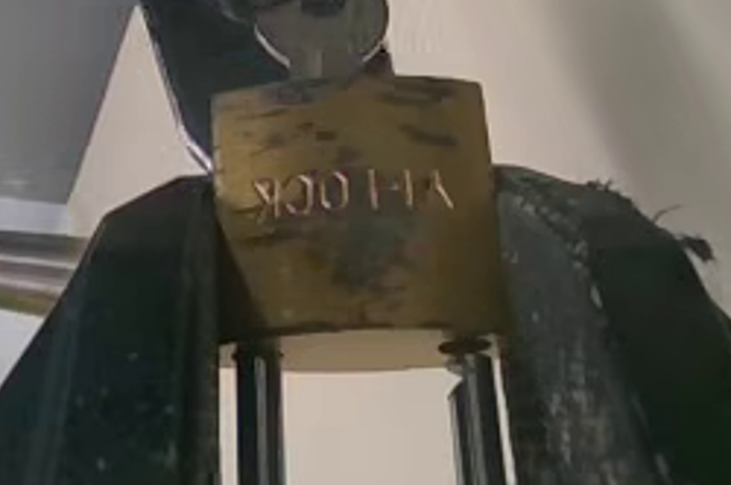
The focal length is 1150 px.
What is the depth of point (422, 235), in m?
0.092
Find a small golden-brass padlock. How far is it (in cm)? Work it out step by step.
Pixel: (355, 185)
Endpoints: (344, 79), (372, 370)
Span in pixels = √((372 − 344)² + (370 − 79)²) = 292 px
True span ≈ 2.5 cm
Distance from the camera = focal length × true span ÷ span in pixels = 1150 × 2.5 ÷ 292 = 9.8 cm
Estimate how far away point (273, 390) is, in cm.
9.4
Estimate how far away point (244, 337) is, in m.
0.091
